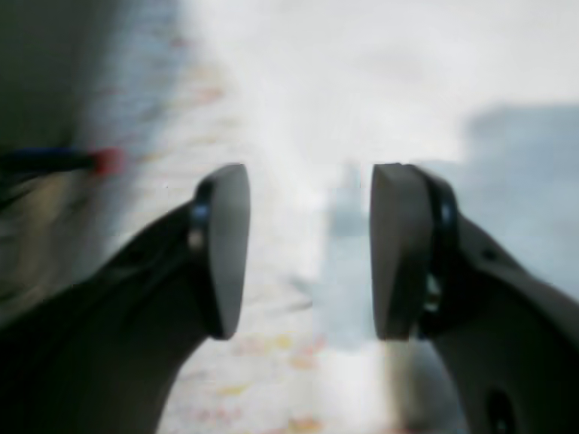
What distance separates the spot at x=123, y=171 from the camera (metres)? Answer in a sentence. The depth is 0.421 m.
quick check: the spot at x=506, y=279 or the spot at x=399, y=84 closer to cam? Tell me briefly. the spot at x=506, y=279
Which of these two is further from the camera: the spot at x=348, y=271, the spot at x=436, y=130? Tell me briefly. The spot at x=348, y=271.
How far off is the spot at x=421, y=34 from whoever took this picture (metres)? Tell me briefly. Looks like 0.154 m.
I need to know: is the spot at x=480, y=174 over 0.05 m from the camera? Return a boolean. True
